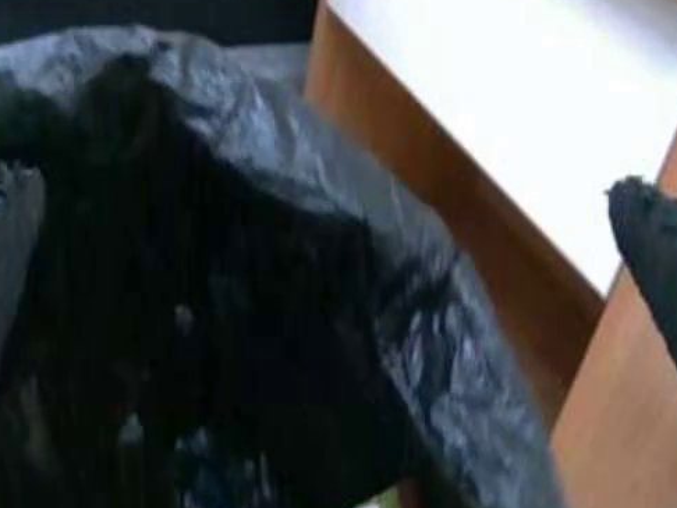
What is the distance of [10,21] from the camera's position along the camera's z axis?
1.974 ft

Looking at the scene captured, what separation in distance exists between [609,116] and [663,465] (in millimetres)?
321

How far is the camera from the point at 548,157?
47.9cm

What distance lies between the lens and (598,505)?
0.61 m

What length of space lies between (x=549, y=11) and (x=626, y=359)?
195mm

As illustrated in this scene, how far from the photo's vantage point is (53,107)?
22.4cm

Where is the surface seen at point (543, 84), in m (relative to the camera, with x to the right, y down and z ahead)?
(0.140, -0.088, 0.475)

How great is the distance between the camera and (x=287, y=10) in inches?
31.08

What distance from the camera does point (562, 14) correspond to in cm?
45.5

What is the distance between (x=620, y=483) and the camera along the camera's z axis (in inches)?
24.21

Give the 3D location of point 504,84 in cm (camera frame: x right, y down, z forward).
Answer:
(12.0, -9.4, 50.3)

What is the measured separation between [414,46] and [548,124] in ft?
0.47

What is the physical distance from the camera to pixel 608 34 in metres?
0.43

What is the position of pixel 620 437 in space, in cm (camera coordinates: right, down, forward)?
(22.3, 10.9, 57.1)

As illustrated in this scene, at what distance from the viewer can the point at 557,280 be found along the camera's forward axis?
0.85m

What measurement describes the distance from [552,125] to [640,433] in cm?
23.0
